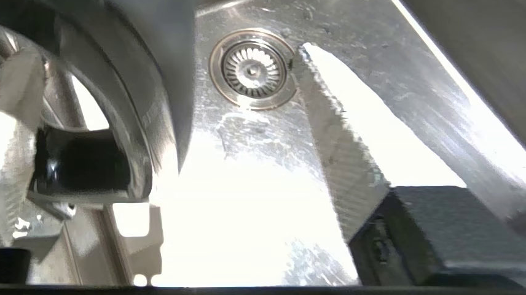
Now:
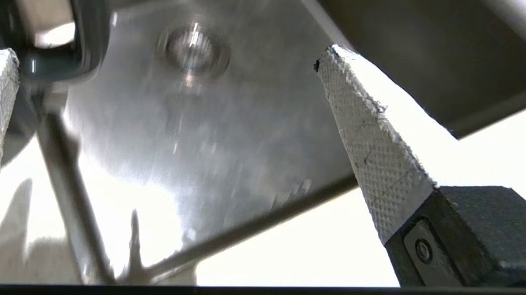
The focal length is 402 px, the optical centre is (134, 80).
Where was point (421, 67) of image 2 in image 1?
out of view
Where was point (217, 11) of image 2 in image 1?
[284, 18]
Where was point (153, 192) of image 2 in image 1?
[207, 249]
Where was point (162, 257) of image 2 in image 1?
out of view
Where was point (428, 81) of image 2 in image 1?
out of view
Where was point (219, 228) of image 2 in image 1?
out of view
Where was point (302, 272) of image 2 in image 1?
out of view
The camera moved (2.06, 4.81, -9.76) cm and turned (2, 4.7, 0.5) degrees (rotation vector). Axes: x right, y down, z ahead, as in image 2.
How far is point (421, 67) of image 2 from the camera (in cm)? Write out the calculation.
In image 1: out of view, so can't triangulate
Depth by eye ≈ 53.4 cm
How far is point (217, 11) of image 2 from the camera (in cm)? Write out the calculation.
In image 1: (284, 18)
Lens distortion: small
Corrected for the turn = (284, 18) rotated by (-2, -4.7, -0.5) degrees = (246, 33)
Disparity in x = 246 − 217 = 29 px
Pixels from centre = 246 − 134 = 112 px
Depth = (focal length × move right − pixels from centre × move ahead) / disparity = (402 × 2.06 − 112 × (-9.76)) / 29 = (828.12 − (-1093.12)) / 29 = 1921.24 / 29 = 66.2 cm
